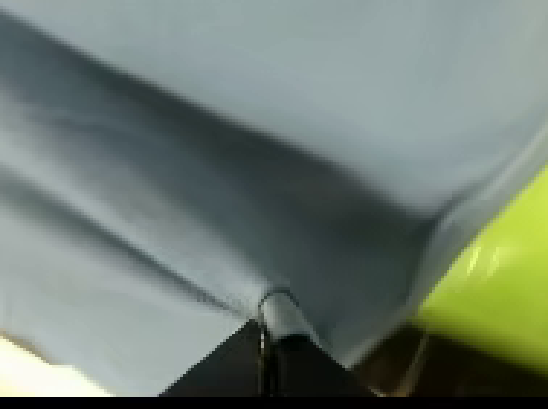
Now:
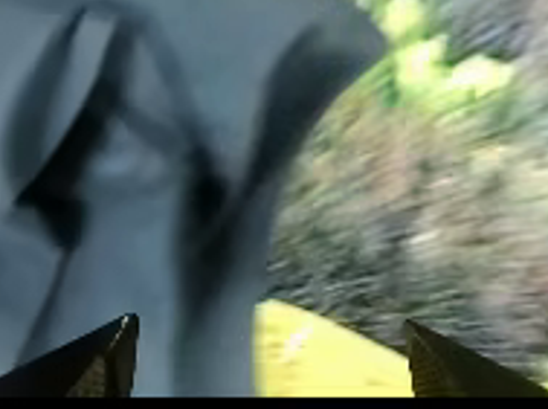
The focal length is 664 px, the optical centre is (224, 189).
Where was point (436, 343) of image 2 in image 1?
on the gripper
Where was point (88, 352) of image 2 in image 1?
on the gripper
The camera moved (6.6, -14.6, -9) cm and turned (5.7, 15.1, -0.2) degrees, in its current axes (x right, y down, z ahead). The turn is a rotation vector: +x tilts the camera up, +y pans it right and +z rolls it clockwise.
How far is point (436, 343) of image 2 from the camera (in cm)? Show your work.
Same point in image 1: it moves with the camera, so can't triangulate
Depth ≈ 16.9 cm
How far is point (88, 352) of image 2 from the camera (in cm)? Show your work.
Same point in image 1: it moves with the camera, so can't triangulate
Depth ≈ 16.2 cm
